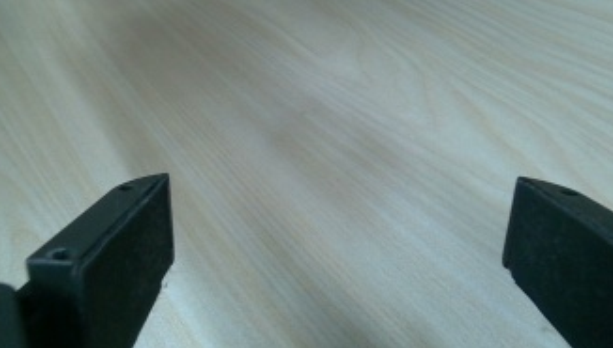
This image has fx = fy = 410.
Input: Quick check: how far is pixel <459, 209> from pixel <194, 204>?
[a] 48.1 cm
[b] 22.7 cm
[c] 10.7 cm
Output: c
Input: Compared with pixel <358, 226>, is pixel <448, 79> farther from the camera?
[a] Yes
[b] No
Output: a
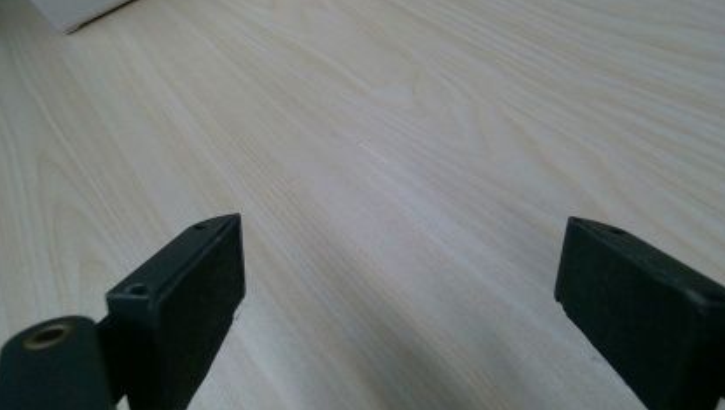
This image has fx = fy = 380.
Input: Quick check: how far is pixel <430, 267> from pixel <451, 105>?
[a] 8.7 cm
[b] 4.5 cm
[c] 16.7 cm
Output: a
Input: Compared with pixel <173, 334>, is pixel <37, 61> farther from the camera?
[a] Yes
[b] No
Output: a
